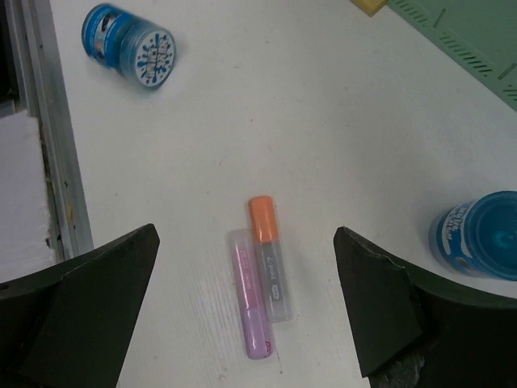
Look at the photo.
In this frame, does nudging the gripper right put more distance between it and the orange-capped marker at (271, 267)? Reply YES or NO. NO
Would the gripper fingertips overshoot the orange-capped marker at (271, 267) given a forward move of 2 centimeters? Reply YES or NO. NO
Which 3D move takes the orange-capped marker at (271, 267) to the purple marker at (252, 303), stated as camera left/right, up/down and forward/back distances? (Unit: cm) left: 1.7 centimeters, down: 3.2 centimeters, back: 0.8 centimeters
